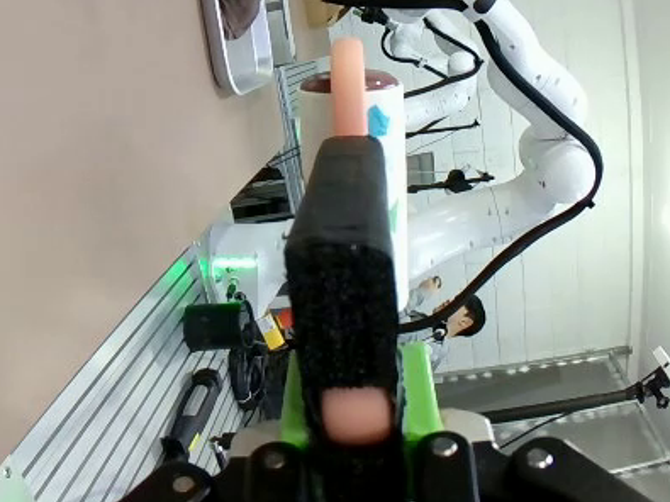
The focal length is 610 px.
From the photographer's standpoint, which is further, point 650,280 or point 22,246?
point 650,280

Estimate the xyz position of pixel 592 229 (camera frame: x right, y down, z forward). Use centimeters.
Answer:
(182.0, -14.1, 407.0)

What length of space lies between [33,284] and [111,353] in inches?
14.49

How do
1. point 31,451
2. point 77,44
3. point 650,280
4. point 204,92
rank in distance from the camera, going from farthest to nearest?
point 650,280 > point 204,92 > point 31,451 > point 77,44

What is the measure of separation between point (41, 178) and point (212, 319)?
62.7 centimetres

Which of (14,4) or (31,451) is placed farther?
(31,451)

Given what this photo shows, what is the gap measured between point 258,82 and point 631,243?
384.5 cm

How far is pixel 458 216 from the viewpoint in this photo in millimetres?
974

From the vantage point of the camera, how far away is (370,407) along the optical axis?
4.04 inches

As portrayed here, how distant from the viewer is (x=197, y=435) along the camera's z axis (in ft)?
3.025

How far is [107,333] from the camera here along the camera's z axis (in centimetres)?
47.3

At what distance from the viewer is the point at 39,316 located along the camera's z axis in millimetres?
383

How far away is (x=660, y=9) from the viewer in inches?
117.71

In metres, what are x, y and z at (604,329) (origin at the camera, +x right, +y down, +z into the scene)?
(2.056, 0.617, 4.357)

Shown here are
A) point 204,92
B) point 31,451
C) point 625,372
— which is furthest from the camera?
point 625,372

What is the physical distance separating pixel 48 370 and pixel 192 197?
35.2 centimetres

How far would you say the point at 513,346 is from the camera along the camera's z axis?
4470 mm

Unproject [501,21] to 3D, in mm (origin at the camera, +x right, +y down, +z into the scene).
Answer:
(223, -310, 766)

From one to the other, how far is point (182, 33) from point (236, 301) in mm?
490

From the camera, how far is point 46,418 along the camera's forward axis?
55.9 cm

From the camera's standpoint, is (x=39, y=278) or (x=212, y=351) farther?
(x=212, y=351)

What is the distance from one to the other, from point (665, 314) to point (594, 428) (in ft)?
3.133

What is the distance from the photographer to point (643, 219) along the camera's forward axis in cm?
384.8
